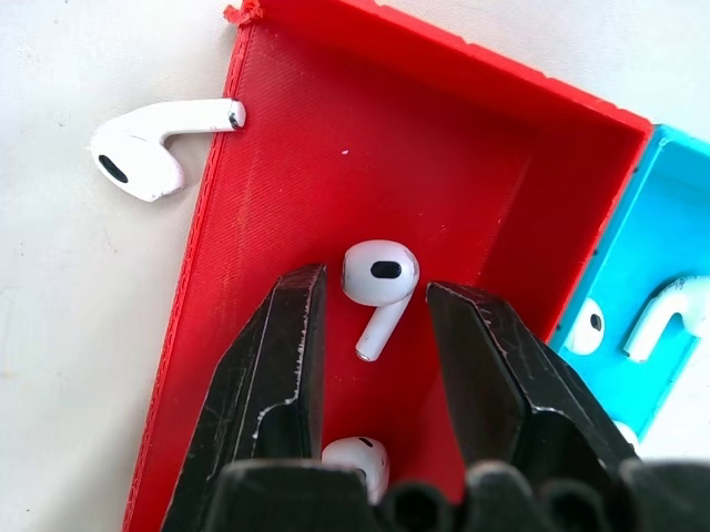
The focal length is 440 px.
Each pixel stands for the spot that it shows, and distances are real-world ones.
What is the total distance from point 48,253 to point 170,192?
0.03 metres

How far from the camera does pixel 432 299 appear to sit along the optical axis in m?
0.10

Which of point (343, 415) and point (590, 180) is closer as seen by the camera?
point (590, 180)

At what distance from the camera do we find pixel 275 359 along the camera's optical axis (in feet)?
0.21

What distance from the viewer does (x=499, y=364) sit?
6.8cm

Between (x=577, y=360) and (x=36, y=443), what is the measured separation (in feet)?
0.48

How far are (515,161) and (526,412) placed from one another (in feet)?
0.21

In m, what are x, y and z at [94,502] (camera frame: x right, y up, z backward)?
(-0.070, -0.066, -0.120)

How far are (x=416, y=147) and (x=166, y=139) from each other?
5.4 centimetres

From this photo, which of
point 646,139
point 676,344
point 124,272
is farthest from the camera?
point 676,344

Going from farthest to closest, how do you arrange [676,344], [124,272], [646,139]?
[676,344], [124,272], [646,139]

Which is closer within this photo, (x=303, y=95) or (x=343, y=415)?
(x=303, y=95)

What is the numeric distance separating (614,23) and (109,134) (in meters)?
0.11

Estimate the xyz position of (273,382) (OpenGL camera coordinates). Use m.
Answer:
(-0.011, -0.017, -0.061)

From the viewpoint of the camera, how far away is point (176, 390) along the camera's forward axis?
109 millimetres

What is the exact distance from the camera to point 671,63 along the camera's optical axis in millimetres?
104

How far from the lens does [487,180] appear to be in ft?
0.34

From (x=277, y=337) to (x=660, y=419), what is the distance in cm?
13.6

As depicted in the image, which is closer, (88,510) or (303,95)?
(303,95)

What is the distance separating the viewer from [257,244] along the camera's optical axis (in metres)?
0.10

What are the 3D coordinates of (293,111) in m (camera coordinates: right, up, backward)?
(-0.012, 0.033, -0.093)

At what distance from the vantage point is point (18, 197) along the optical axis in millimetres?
94

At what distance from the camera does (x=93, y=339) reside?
0.345 feet
